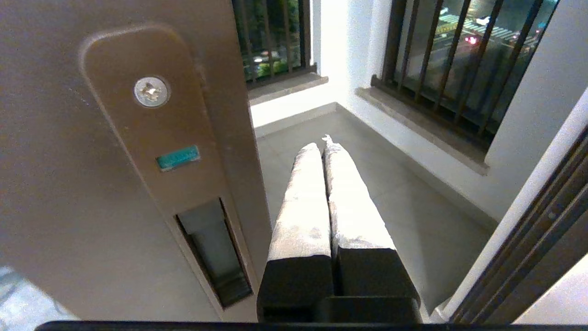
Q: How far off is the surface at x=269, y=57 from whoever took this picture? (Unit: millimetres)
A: 1939 millimetres.
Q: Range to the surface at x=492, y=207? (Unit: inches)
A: 53.2 inches.
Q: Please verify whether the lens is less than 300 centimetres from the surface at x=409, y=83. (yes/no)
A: Yes.
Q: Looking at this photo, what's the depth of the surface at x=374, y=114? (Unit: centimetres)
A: 189.5 centimetres.
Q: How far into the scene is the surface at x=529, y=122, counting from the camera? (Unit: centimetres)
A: 108.7 centimetres.
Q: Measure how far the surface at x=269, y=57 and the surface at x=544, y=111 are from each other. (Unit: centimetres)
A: 146.5 centimetres.
